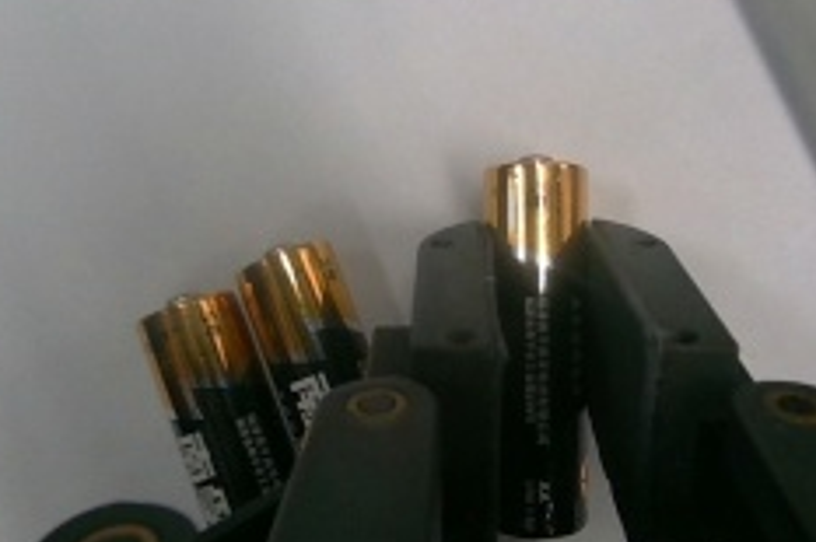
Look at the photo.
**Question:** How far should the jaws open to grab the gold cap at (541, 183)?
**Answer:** 1.2 cm

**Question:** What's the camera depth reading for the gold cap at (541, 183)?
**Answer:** Its depth is about 8.9 cm.

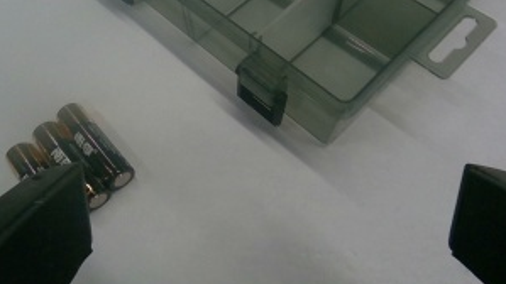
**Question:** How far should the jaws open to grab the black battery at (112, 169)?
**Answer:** 1.4 cm

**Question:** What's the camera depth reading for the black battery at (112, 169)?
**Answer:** Its depth is about 16.9 cm.

